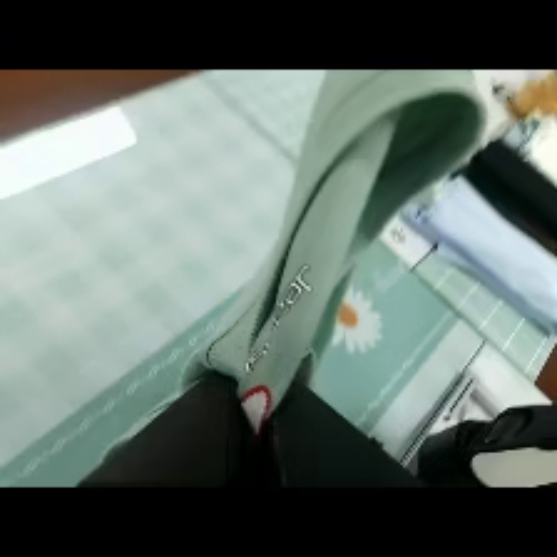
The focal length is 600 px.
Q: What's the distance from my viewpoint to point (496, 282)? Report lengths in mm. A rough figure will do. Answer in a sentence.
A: I'd say 1060 mm.
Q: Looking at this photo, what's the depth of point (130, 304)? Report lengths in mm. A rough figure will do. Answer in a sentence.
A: It's 759 mm away.
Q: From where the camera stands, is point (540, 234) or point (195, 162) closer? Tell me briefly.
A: Point (195, 162), it seems.
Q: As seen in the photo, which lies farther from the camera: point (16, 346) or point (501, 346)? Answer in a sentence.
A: Point (501, 346) is further away.
